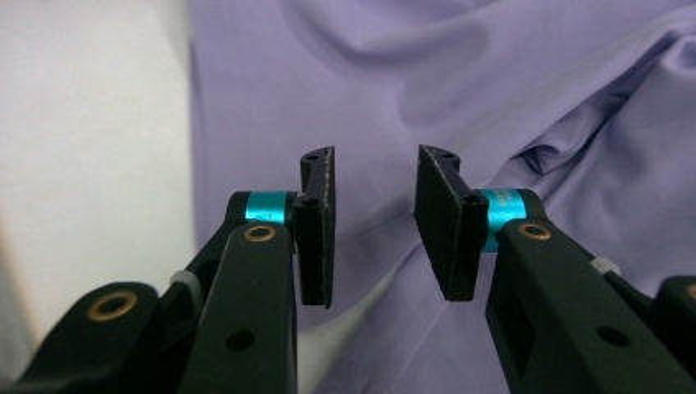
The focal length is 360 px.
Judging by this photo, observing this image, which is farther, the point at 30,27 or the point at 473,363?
the point at 30,27

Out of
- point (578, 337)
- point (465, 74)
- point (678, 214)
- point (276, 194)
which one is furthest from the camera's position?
point (465, 74)

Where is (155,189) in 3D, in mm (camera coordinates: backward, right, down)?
(-131, -71, -3)

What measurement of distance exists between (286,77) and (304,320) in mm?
99

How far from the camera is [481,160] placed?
12.9 centimetres

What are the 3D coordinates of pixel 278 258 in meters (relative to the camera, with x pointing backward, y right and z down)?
(-0.067, -0.013, 0.012)

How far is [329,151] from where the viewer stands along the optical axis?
106 millimetres

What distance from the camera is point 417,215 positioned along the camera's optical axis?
0.365ft

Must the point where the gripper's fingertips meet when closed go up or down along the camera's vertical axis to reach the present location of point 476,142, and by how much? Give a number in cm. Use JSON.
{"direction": "up", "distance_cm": 2.7}

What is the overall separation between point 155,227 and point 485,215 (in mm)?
108

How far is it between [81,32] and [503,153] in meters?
0.191

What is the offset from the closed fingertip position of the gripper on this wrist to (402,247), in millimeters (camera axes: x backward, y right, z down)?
(-6, 9, 10)

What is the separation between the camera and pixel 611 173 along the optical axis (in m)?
0.135

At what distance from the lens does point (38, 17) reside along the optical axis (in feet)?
0.543

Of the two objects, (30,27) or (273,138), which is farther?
(30,27)

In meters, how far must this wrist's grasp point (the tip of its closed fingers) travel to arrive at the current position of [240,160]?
0.056

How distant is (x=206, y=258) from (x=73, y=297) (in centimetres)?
7.2

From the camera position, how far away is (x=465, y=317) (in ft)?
0.343

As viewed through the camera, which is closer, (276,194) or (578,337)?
(578,337)

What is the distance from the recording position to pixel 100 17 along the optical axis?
0.548 ft

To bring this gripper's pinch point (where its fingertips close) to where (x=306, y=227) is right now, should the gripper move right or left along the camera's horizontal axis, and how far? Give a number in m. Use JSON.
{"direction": "left", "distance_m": 0.018}

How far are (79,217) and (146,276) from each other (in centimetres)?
3.5

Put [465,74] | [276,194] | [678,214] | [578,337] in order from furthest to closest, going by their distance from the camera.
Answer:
[465,74] > [678,214] > [276,194] > [578,337]

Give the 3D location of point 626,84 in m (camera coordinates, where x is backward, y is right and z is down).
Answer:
(-0.153, 0.121, -0.048)

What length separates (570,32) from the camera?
0.533 feet

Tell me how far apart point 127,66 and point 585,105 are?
0.196m

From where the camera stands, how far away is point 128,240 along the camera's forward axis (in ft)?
0.400
